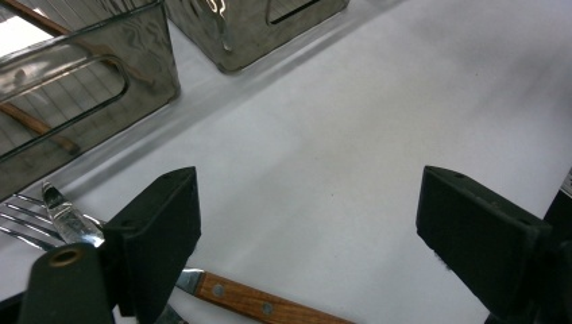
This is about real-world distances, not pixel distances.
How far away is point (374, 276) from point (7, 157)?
0.674 ft

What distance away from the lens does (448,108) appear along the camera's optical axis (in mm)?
248

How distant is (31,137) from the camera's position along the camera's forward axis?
0.175 m

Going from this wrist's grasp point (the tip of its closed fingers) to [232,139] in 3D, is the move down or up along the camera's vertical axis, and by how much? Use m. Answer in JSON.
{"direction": "up", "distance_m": 0.023}

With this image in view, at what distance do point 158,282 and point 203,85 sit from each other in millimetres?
172

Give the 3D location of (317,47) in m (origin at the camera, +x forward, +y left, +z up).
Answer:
(0.252, -0.027, 0.099)

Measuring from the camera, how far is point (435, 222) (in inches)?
3.44

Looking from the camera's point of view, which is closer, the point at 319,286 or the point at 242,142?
the point at 319,286

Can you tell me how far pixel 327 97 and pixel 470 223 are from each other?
0.170 m

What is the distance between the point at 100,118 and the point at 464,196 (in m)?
0.180

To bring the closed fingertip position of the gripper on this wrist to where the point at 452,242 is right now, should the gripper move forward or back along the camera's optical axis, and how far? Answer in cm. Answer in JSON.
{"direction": "back", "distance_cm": 3.2}

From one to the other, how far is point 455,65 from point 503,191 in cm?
12.4

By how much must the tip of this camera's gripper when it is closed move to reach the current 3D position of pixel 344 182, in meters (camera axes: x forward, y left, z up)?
(0.088, -0.031, -0.007)

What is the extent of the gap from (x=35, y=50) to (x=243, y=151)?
0.380 ft

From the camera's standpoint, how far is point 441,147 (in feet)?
0.751

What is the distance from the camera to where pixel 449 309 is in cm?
17.7

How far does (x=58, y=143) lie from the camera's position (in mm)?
157

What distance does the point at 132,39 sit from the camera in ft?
0.472

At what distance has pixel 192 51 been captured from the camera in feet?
0.747

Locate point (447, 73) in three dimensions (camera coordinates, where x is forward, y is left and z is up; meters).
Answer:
(0.266, -0.148, 0.081)

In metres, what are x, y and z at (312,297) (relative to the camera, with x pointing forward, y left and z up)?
(0.167, -0.015, -0.078)

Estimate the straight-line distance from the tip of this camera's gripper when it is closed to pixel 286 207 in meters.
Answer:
0.078

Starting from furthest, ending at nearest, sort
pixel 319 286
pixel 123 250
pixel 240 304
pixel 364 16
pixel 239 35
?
1. pixel 364 16
2. pixel 239 35
3. pixel 319 286
4. pixel 240 304
5. pixel 123 250

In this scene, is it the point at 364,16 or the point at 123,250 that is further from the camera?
the point at 364,16

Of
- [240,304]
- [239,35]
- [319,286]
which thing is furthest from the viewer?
[239,35]

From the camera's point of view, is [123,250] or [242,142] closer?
[123,250]

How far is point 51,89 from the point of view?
190 mm
